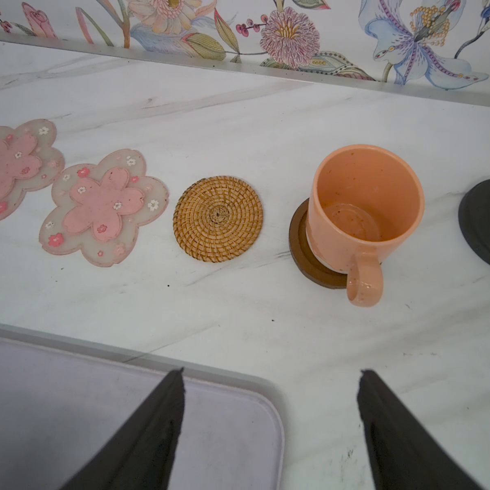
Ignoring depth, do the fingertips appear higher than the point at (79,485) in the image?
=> Yes.
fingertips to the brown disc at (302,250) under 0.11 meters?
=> No.
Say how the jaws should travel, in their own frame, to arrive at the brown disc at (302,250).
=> 0.033 meters to the right, then 0.061 meters down, then 0.202 meters forward.
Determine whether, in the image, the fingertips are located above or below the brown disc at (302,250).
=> Below.
